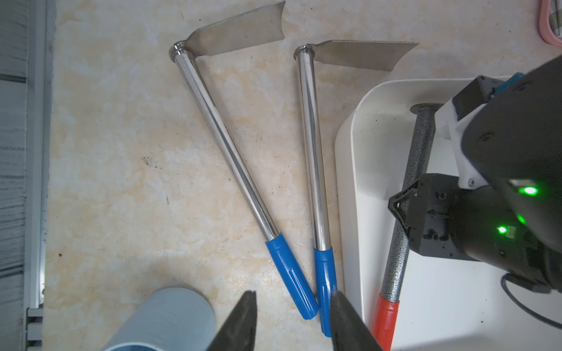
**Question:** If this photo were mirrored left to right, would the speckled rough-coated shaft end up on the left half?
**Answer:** yes

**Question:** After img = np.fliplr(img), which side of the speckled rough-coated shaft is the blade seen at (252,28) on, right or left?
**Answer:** right

